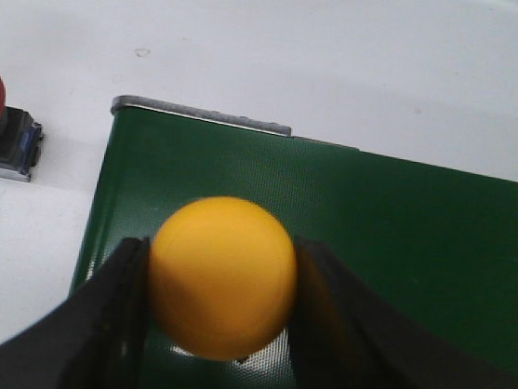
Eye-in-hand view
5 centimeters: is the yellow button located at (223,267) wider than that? no
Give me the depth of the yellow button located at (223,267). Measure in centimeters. around 11 centimeters
